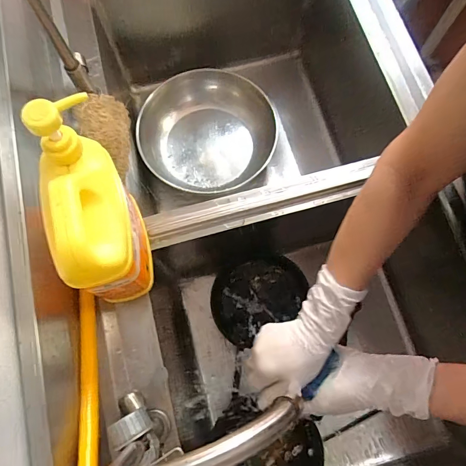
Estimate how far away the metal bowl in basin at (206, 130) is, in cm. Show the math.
Edge pixels: (135, 130), (278, 130)
Actual size ~ 33.6 cm
Apparent size = 278 - 135 = 143 px
Focal length ~ 360 px
Depth = focal length * actual size / apparent size = 360 * 33.6 / 143 = 84.6 cm
